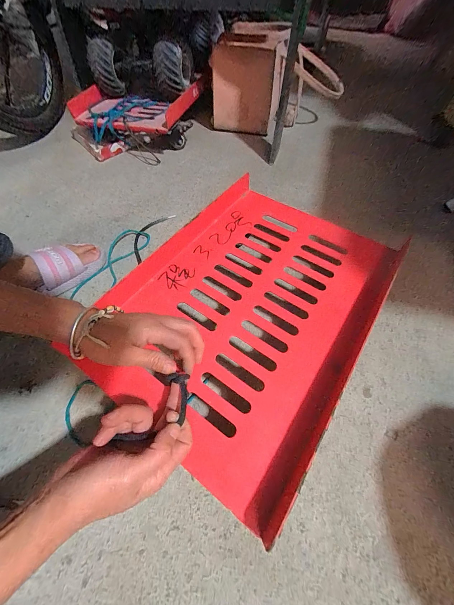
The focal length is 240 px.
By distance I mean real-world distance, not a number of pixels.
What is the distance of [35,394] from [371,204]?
79.4 cm

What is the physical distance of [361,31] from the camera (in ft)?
3.674

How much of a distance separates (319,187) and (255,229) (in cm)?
28.9

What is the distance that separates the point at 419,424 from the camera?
1.100ft

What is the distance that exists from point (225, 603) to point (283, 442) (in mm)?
184

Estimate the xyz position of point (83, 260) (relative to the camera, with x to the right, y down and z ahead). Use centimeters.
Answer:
(-28.3, -8.3, 47.5)

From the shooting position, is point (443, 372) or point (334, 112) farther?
point (334, 112)

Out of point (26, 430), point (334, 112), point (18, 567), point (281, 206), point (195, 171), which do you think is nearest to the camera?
point (18, 567)

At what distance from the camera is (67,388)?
1.234 ft

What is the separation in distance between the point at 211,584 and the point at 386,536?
20.6 centimetres

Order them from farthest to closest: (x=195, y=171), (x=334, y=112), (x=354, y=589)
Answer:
(x=334, y=112) > (x=195, y=171) > (x=354, y=589)

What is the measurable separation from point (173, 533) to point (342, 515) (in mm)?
204

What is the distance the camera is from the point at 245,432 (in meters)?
0.267

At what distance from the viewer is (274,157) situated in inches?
26.50

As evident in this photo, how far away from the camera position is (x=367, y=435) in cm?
33.2

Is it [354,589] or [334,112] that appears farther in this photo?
[334,112]

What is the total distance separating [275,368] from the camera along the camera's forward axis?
0.303 metres

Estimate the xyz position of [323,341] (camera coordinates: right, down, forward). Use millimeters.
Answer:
(127, 51, 316)

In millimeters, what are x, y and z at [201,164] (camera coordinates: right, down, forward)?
(-72, -393, 683)

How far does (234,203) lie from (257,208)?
0.046m

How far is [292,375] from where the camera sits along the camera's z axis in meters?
0.296

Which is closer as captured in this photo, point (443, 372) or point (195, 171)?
point (443, 372)

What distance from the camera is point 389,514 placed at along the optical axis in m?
0.290
